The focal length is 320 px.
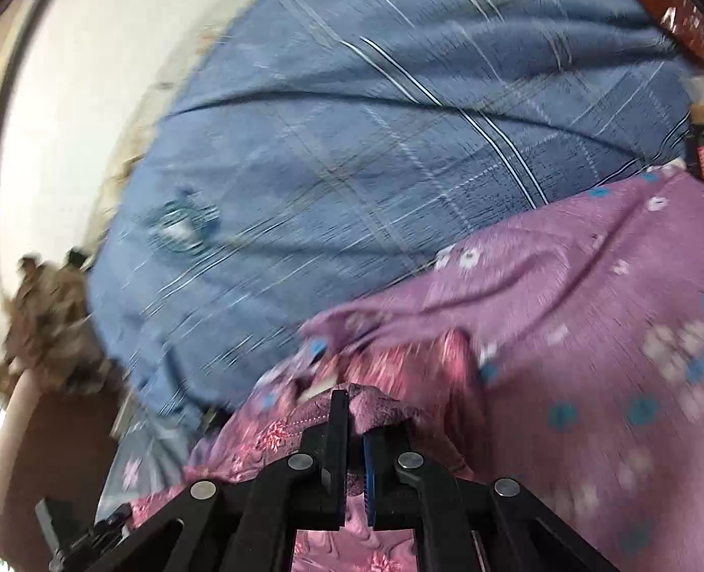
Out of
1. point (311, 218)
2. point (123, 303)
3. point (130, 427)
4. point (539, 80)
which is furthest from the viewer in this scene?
point (130, 427)

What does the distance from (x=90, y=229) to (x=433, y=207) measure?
1000 mm

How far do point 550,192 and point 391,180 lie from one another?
0.537 ft

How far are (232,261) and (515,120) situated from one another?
37.8 cm

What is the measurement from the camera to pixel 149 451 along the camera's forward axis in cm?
53.6

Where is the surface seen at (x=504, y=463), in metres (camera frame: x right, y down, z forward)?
(0.116, 0.130, 0.188)

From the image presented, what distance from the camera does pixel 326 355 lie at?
404mm

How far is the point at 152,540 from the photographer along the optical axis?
1.57 inches

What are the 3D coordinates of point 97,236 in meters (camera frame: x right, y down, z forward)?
(-0.792, -0.180, 0.739)

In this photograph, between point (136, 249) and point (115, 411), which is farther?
point (115, 411)

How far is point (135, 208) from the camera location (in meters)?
0.43

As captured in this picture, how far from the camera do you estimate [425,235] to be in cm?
32.1

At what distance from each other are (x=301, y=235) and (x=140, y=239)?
1.018 feet

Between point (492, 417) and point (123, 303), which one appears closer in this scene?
point (492, 417)

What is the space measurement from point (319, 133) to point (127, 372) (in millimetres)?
724

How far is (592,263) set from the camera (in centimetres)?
20.9

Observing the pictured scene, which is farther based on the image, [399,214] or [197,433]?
[197,433]

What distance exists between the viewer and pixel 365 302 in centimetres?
35.1

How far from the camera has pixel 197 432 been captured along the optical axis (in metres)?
0.59

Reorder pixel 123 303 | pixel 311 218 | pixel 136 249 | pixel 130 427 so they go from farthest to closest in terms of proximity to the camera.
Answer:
1. pixel 130 427
2. pixel 123 303
3. pixel 136 249
4. pixel 311 218

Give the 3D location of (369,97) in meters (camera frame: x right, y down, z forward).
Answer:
(0.018, -0.187, 0.271)

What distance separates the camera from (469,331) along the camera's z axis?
0.27 m

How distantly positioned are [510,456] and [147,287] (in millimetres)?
585
